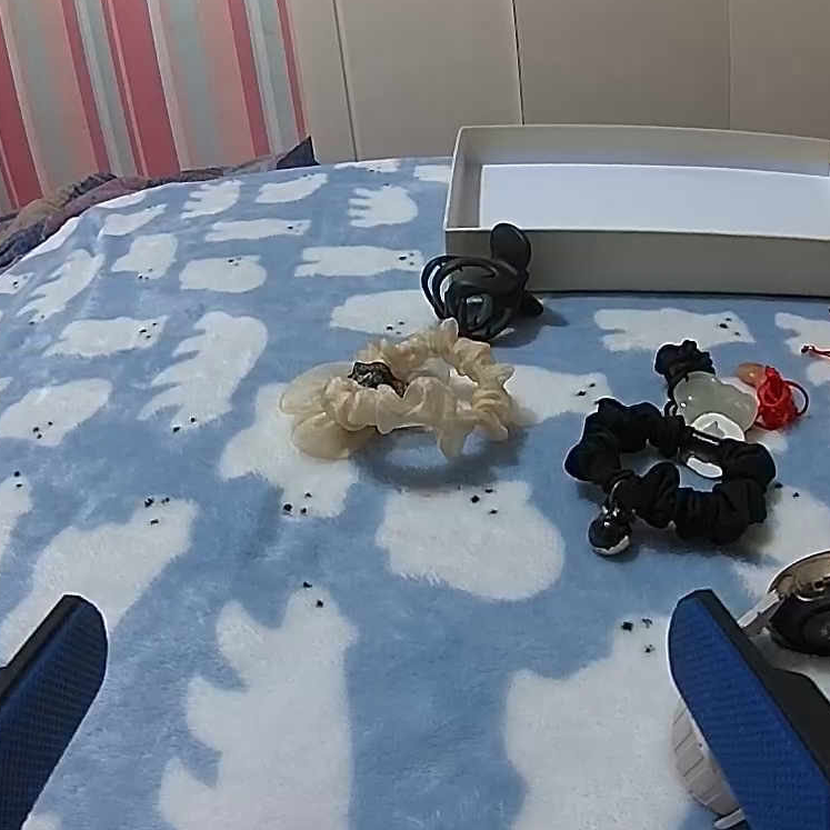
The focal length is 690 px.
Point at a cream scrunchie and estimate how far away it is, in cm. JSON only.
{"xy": [337, 410], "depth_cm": 24.2}
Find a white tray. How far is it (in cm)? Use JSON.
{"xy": [620, 210], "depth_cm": 42.9}
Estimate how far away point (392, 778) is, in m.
0.148
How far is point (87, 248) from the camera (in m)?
0.487
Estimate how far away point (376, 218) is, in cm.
45.5
